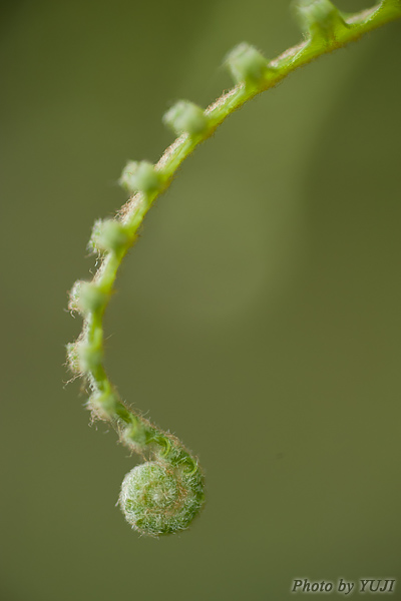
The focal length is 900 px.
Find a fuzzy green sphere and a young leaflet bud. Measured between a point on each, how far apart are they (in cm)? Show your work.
Fuzzy green sphere: at (160, 498), depth ~ 11.3 cm
Young leaflet bud: at (185, 118), depth ~ 10.2 cm
Gap in the image plane ~ 4.5 cm
Depth gap = 11.3 - 10.2 = 1.1 cm
Total distance = sqrt(gap in the image plane**2 + depth gap**2) = sqrt(4.5**2 + 1.1**2) = 4.6 cm
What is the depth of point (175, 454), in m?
0.115
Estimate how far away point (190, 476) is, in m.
0.115
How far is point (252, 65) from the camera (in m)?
0.101
